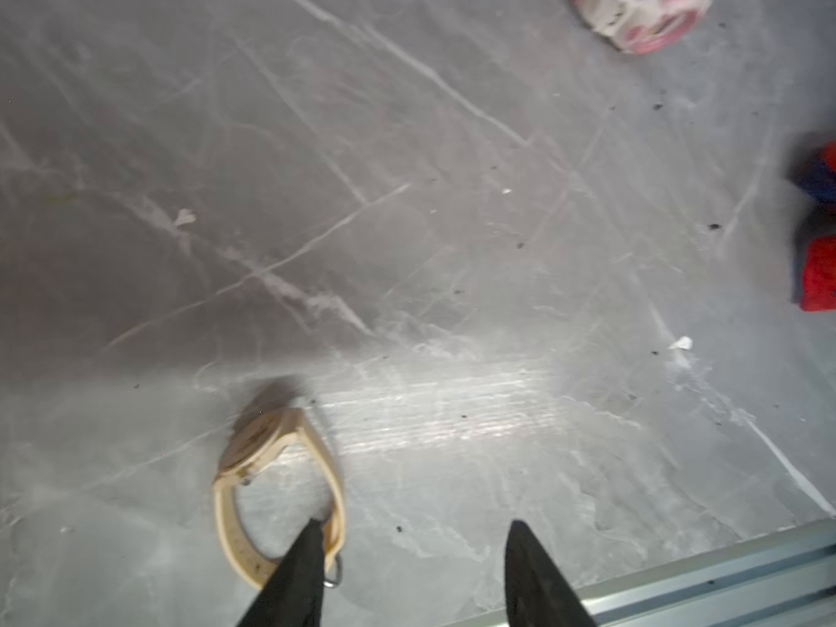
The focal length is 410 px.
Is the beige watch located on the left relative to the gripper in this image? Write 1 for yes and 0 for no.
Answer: 1
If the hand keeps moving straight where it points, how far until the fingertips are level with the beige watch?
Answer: 0.058m more.
